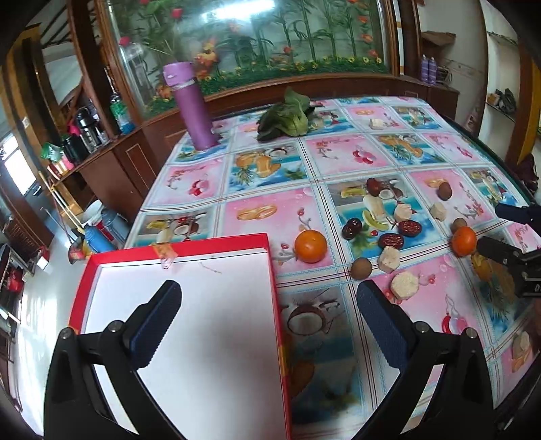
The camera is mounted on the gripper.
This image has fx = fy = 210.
<question>Quick sanity check: the purple flask @ (191, 105) more than 70 centimetres out from the camera? Answer in JSON.</question>
<answer>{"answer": false}</answer>
<question>What's the difference between how far the surface at (225, 225) is and how far the surface at (342, 391) is from the camera? In centimetres, please. Answer in JSON.</question>
<answer>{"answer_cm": 15.0}</answer>
<question>How far is the red box @ (210, 244) away from the purple flask @ (191, 105)? In centimetres, please. Answer in JSON.</question>
<answer>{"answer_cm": 33.5}</answer>
<question>Estimate how far from the lens the red box @ (210, 244) is. In centimetres, please. Answer in JSON.</question>
<answer>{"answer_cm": 21.6}</answer>
<question>The surface at (447, 239) and the surface at (300, 122): which of them is farther from the lens? Answer in JSON.</question>
<answer>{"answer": "surface at (300, 122)"}</answer>
